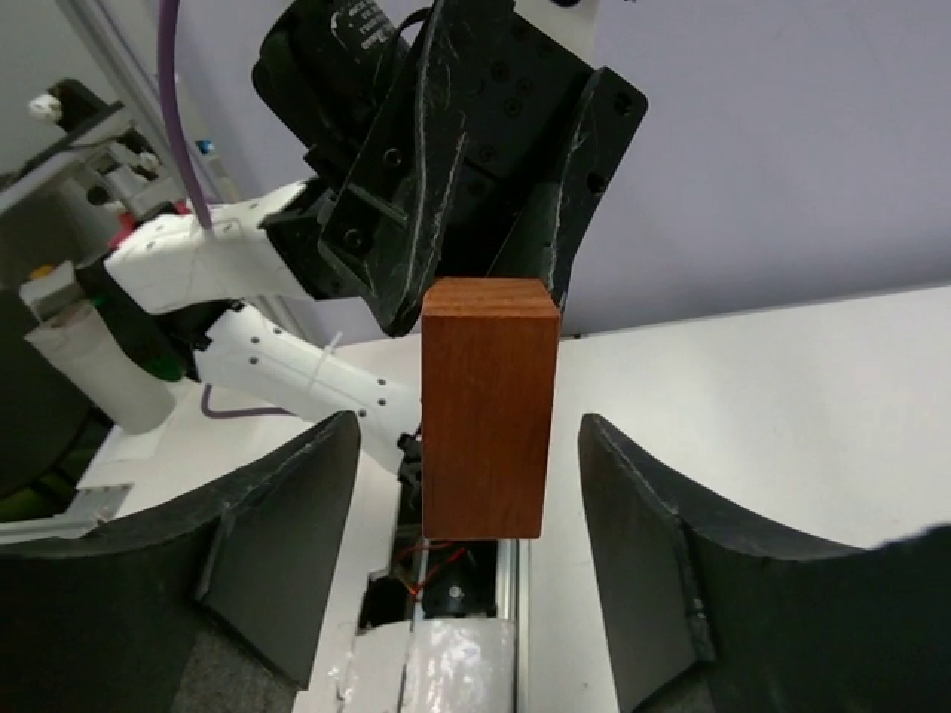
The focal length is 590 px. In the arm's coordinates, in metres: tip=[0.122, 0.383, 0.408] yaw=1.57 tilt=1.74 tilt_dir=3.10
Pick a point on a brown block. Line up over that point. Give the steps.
Brown block: at (491, 330)
Where the gripper would land: (465, 427)
Gap right in the image ≈ 0.014 m
Gap up in the image ≈ -0.004 m
Image right, in the arm's axes = (cos(yaw), sin(yaw)) = (cos(1.57), sin(1.57)) = (0.001, 1.000)
Image up, in the arm's axes = (-sin(yaw), cos(yaw)) = (-1.000, 0.001)
Move = gap right × image right + gap up × image up = 0.014 × (0.001, 1.000) + (-0.004) × (-1.000, 0.001) = (0.004, 0.014) m
Target = tip + move = (0.122, 0.383) + (0.004, 0.014) = (0.126, 0.397) m
Length of the move = √(0.004² + 0.014²) = 0.015 m
Lined up before the move (within 0.02 m)? 0.015 < 0.02, so yes
